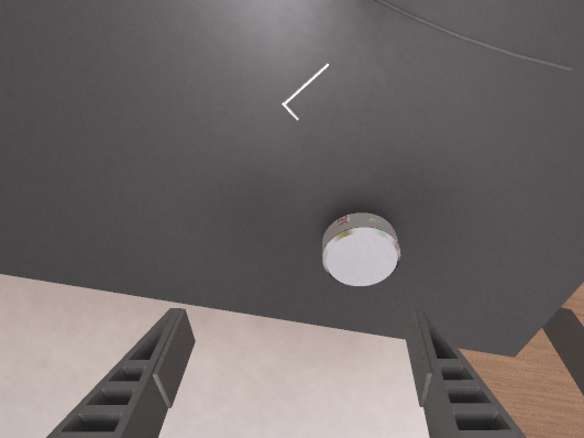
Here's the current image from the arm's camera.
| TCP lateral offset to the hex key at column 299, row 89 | left by 1.6 cm |
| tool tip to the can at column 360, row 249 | 26.2 cm |
